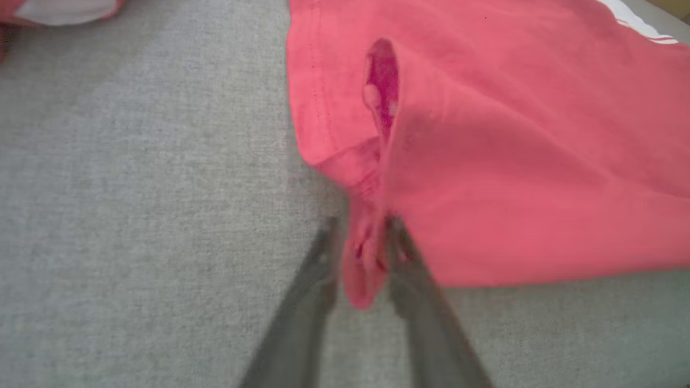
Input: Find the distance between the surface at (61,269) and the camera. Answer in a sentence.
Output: That's 0.104 metres.
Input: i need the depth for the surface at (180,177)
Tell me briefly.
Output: About 0.122 metres.
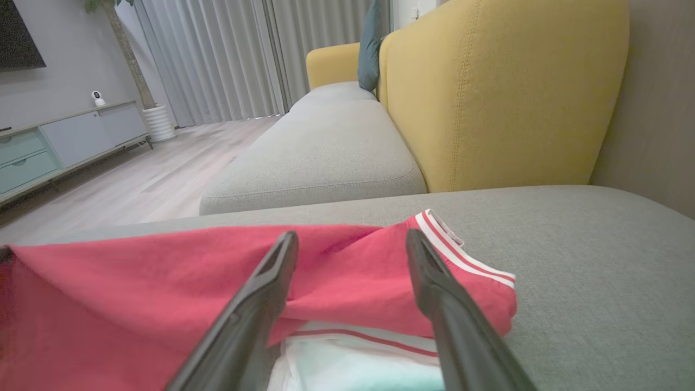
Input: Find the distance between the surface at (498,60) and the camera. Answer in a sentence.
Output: That's 0.423 metres.
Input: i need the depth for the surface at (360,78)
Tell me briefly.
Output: About 1.821 metres.
